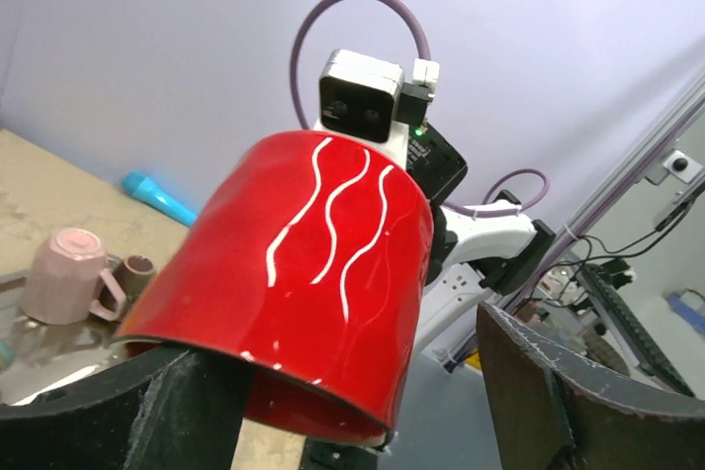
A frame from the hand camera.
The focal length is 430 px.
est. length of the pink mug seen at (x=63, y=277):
127 millimetres
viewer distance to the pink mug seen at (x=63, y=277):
514 millimetres
